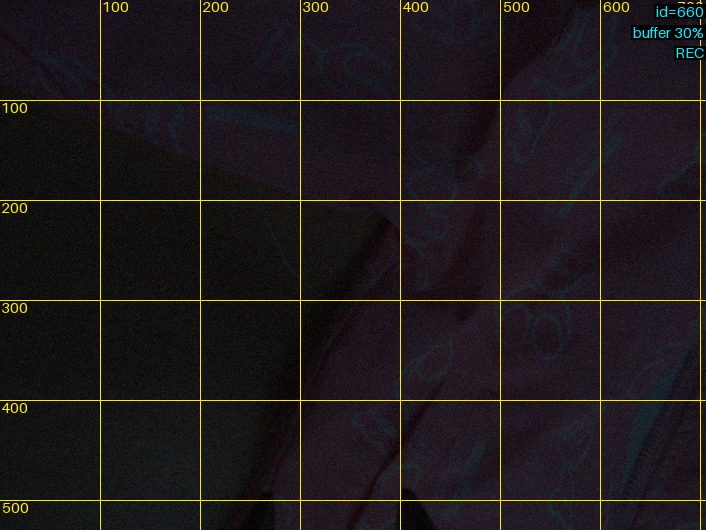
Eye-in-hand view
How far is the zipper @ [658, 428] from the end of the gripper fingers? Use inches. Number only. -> 9.0
